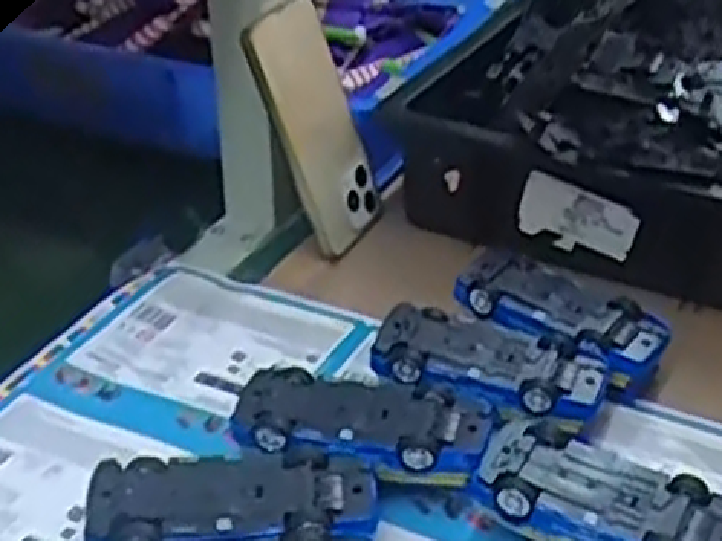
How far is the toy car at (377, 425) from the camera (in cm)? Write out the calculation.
Edges: (237, 400), (484, 451)
Real size ≈ 13.2 cm
Size in the image = √((484 - 237)² + (451 - 400)²) = 252 px
Focal length ≈ 1100 px
Distance = focal length · real size / size in the image = 1100 · 13.2 / 252 = 57.6 cm
